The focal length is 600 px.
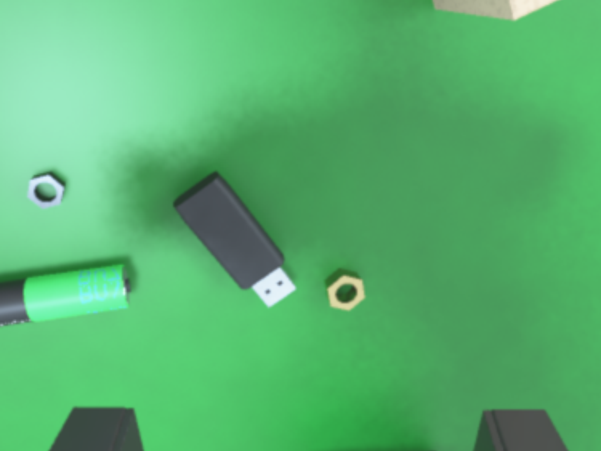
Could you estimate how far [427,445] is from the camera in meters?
0.264

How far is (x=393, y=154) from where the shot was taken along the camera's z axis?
0.207 meters

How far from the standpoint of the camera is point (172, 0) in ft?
0.574

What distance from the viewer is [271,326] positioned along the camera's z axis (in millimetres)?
224

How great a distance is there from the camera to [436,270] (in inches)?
9.01

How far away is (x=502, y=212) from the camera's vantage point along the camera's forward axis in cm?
22.5

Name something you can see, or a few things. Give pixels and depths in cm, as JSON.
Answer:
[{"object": "nut", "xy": [346, 297], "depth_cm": 22.2}, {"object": "battery", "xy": [44, 297], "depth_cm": 18.7}, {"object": "plug", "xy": [234, 238], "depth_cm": 19.7}]

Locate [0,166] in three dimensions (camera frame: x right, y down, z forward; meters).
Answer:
(-0.092, -0.018, 0.183)

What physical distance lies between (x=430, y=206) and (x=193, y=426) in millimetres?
126

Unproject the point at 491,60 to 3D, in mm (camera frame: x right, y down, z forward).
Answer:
(64, -55, 201)

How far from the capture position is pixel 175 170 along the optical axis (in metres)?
0.194

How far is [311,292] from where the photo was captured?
22.2 centimetres
